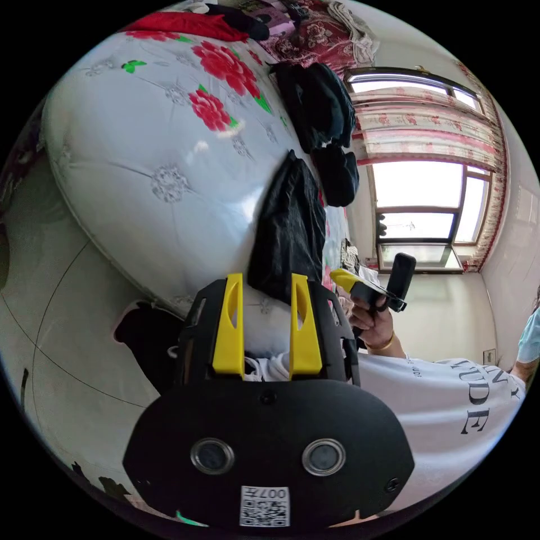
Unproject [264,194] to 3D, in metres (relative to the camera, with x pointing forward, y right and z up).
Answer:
(0.274, -0.013, 0.149)

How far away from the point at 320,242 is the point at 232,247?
33.4 centimetres

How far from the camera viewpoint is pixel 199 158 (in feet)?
0.48

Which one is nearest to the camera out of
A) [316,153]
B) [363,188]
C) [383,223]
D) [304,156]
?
[304,156]

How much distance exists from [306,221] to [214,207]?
27.8cm

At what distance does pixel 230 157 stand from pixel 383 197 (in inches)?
108.22

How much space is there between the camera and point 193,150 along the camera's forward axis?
0.14 m

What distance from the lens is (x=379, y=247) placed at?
2.48 meters

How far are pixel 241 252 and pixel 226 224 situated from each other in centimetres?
4.4

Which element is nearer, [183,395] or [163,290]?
[183,395]

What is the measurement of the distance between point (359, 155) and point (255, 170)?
2.09m

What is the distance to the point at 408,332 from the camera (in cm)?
185.1

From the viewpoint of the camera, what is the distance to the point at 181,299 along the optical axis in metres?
0.16

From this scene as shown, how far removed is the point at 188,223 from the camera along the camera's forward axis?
14.5 centimetres

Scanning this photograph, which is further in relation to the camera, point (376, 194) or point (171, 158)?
point (376, 194)

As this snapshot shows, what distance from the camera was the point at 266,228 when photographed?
0.789 ft

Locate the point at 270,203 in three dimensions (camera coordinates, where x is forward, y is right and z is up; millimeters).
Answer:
(272, -2, 131)

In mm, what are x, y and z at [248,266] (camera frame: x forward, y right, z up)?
(228, -34, 12)

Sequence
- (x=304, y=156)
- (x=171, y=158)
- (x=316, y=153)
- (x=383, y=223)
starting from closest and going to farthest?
(x=171, y=158), (x=304, y=156), (x=316, y=153), (x=383, y=223)

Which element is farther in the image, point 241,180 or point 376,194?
point 376,194

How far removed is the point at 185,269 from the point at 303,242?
268 mm

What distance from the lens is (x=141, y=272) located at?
127 millimetres

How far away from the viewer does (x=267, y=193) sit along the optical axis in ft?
0.93
